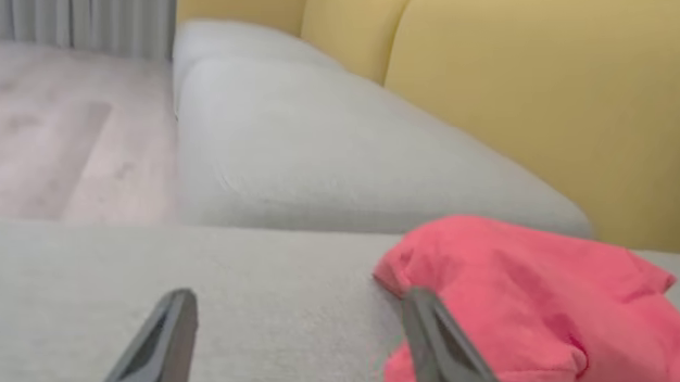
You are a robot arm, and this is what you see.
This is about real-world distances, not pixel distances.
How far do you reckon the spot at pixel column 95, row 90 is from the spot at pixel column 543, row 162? Around 207.1 cm, point to point.
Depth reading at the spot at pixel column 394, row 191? It's 68.5 cm away.
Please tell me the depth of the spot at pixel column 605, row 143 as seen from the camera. Around 85.4 cm.
